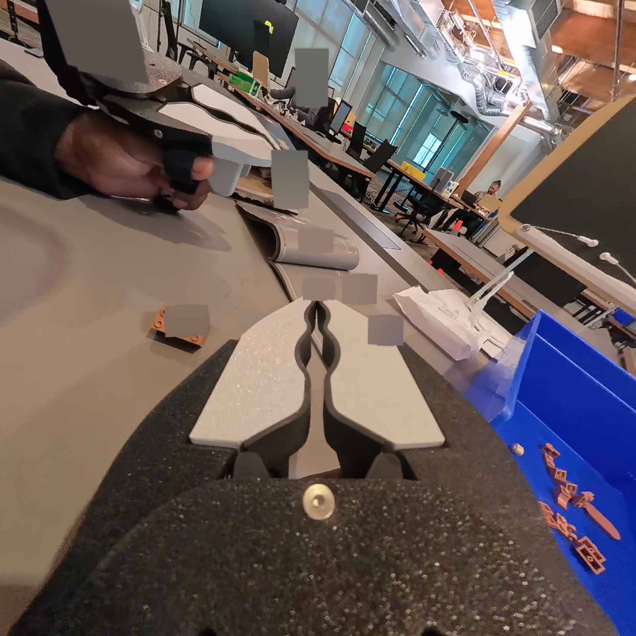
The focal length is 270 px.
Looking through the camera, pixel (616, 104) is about 412 mm away.
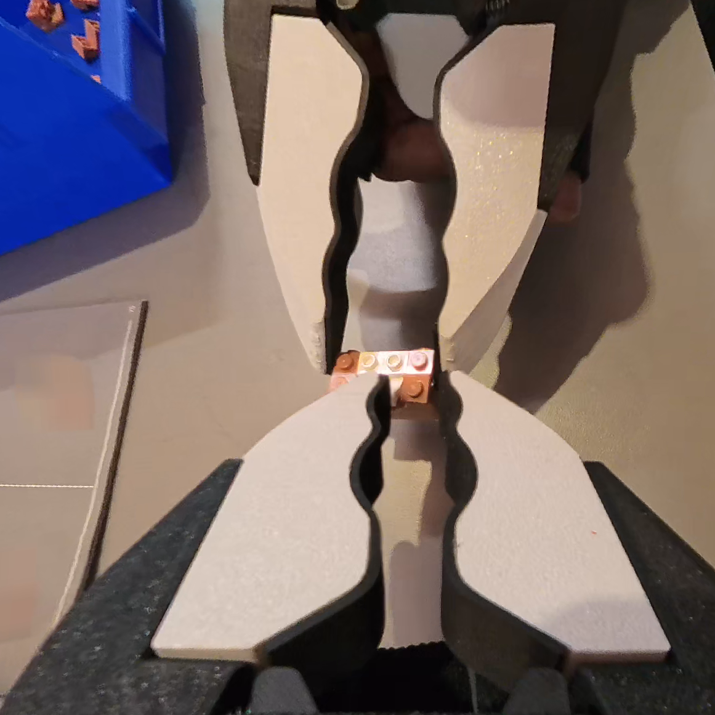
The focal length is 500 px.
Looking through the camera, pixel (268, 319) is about 240 mm away.
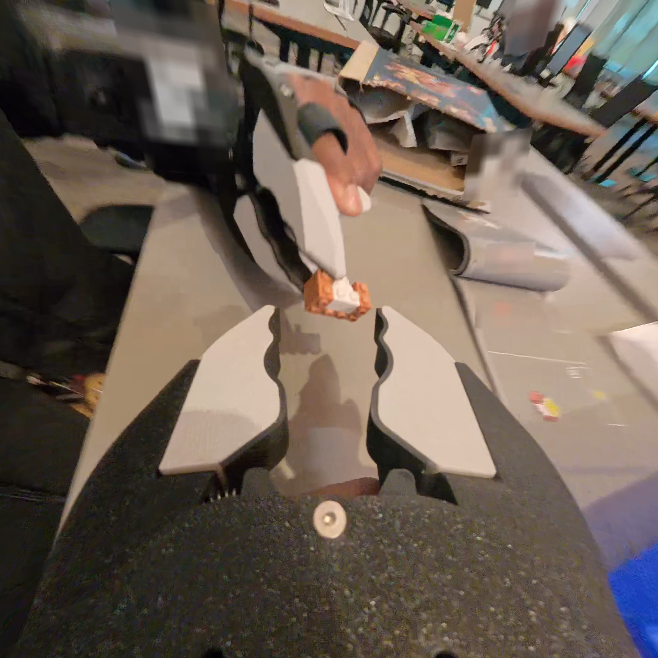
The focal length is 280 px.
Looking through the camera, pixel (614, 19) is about 4292 mm away.
